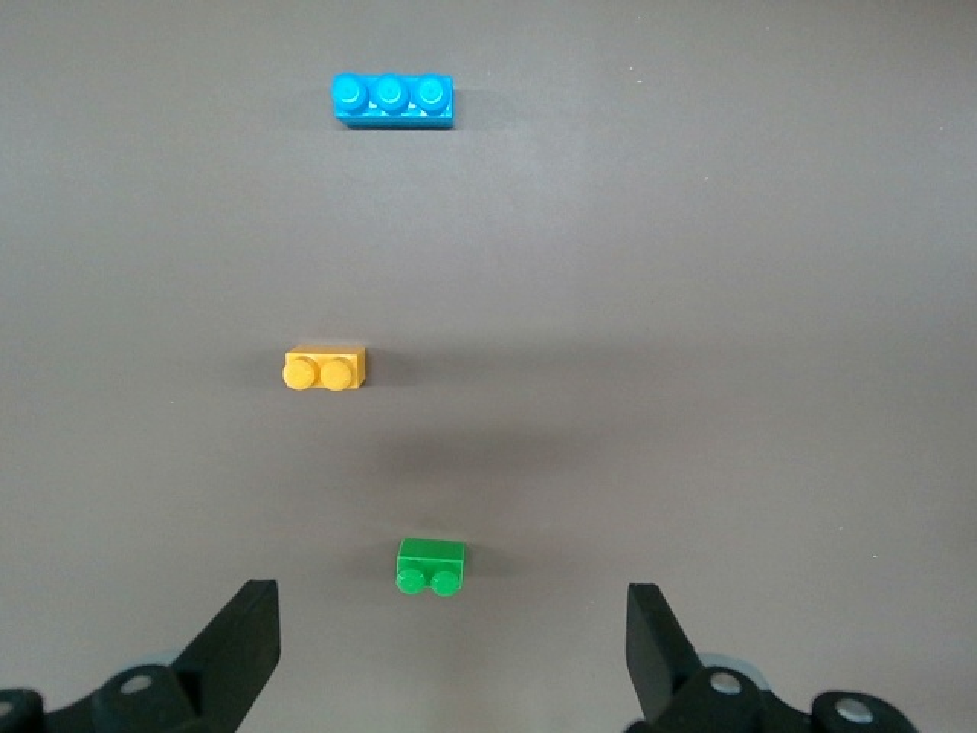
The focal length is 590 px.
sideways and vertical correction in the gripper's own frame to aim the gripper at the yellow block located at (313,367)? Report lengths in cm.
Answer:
left 14.2 and up 3.7
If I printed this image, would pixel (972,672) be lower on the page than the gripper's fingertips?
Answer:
yes
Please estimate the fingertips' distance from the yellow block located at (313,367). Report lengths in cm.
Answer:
37.1
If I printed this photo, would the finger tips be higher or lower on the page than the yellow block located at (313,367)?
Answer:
lower
